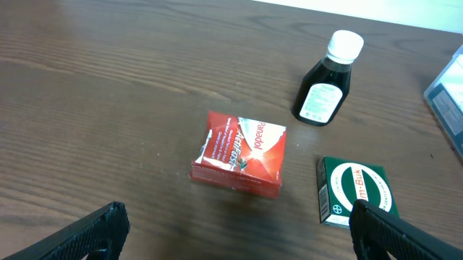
Which side of the frame, right or left, holds the barcode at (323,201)?
Right

Which thirds line could the barcode reach without crossing the centre of the frame: left or right?
Right

If arms enter from the left and right edges of the photo and the nearer arm always does the grasp, should the left arm take the green box at (351,180)?
No

